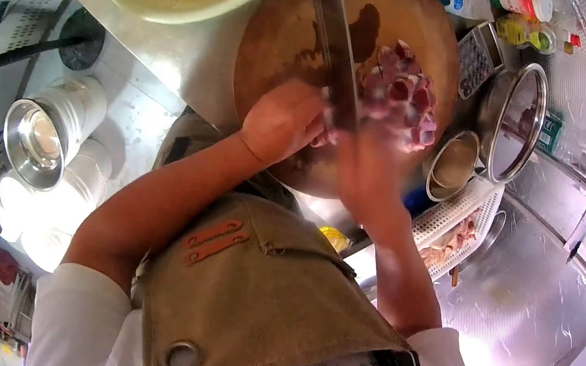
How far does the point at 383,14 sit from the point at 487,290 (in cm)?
167.2

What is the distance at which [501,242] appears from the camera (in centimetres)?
109.3

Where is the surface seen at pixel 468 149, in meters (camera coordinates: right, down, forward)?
(0.441, -0.078, 0.512)

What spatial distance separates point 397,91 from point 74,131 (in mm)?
968

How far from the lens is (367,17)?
287 millimetres

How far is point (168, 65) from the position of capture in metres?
0.309

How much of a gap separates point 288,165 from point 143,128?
3.323ft

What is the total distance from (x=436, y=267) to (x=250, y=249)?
0.758 metres

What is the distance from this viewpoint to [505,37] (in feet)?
1.249

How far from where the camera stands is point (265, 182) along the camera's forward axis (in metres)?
0.356

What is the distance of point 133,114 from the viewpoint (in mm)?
968

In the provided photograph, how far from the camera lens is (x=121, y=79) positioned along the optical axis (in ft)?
2.714

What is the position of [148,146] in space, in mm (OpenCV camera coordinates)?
(-750, -178, 1122)

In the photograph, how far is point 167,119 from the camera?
1.046m

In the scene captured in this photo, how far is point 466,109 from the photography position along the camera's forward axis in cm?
48.7

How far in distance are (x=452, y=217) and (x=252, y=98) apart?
1.818ft

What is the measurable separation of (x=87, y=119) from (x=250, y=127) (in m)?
0.874

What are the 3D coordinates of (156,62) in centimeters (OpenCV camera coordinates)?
(-21.1, -18.0, 30.6)
